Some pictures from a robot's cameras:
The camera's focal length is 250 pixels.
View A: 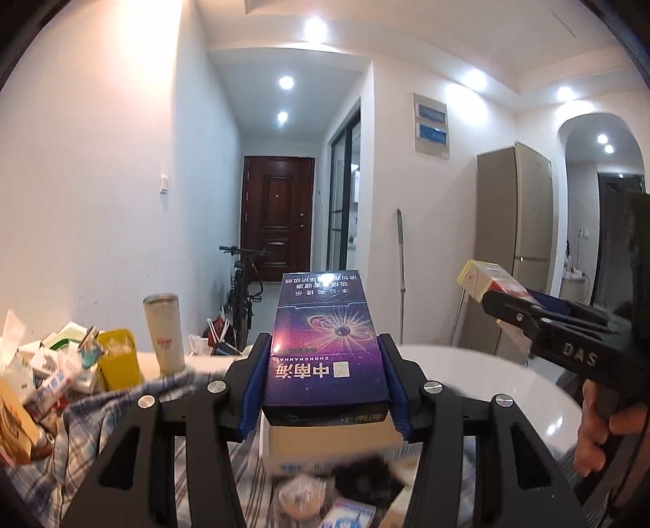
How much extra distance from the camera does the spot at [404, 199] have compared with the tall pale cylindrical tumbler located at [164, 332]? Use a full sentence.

The spot at [404, 199] sits deeper in the scene than the tall pale cylindrical tumbler located at [164, 332], by 1.19 meters.

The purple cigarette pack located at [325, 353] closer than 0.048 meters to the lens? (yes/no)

no

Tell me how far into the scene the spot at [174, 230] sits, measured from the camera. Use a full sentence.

The spot at [174, 230] appears at a camera distance of 1.35 meters.

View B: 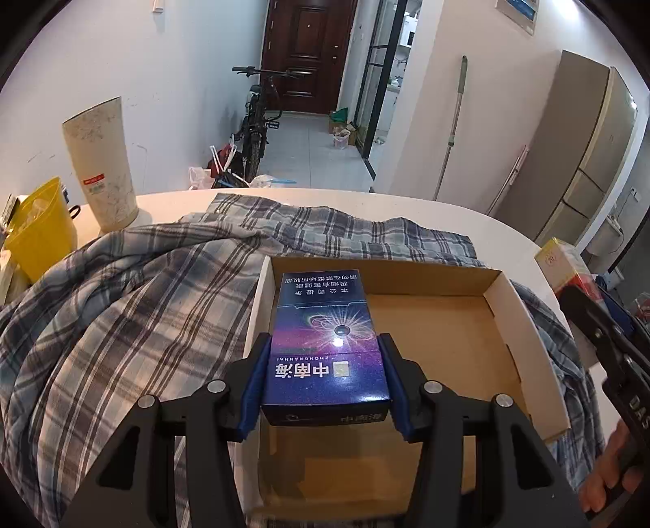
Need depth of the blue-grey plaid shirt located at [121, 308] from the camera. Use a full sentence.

The distance from the camera to the blue-grey plaid shirt located at [121, 308] is 0.16 meters.

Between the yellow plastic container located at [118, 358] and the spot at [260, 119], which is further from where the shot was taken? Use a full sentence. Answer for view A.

Of the spot at [260, 119] and the yellow plastic container located at [118, 358], the one with the larger depth is the spot at [260, 119].

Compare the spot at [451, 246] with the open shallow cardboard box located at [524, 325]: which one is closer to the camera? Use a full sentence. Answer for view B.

Of the spot at [451, 246] and the open shallow cardboard box located at [524, 325], nearest the camera position is the open shallow cardboard box located at [524, 325].

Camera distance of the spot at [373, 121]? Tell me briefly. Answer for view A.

The spot at [373, 121] sits 1.50 meters from the camera.

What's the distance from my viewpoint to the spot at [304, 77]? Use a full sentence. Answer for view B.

From the look of it, the spot at [304, 77] is 2.83 meters from the camera.

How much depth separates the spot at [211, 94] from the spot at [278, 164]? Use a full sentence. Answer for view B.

The spot at [278, 164] is farther from the camera than the spot at [211, 94] by 0.66 meters.

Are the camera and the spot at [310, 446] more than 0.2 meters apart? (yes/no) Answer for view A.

yes

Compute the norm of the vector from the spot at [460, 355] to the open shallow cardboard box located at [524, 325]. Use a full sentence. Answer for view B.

distance from the spot at [460, 355] to the open shallow cardboard box located at [524, 325] is roughly 0.07 meters

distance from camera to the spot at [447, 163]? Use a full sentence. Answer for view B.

The distance from the camera to the spot at [447, 163] is 1.28 meters.

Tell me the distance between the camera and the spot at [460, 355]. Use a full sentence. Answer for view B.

Measured from the camera, the spot at [460, 355] is 0.20 meters away.

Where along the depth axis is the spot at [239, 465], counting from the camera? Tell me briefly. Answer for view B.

The spot at [239, 465] is at a depth of 0.09 meters.

